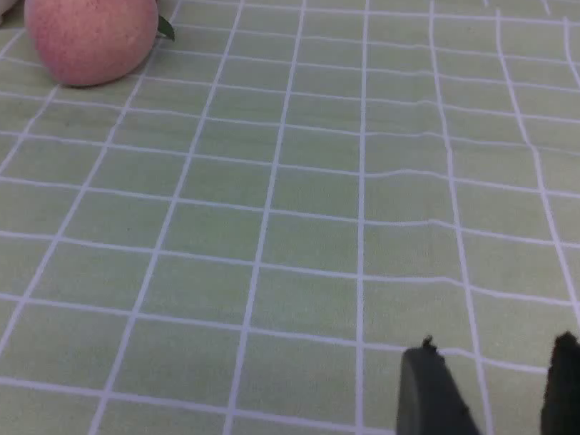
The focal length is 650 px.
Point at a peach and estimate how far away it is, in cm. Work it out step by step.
Position in the image: (90, 6)
Edges: (26, 28), (157, 28)
Size in pixels = 157 - 26 = 131 px
Real size ≈ 7.7 cm
Depth = focal length × real size / size in pixels = 650 × 7.7 / 131 = 38.2 cm
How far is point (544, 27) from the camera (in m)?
0.480
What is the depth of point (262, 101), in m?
0.402
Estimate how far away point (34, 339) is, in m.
0.268
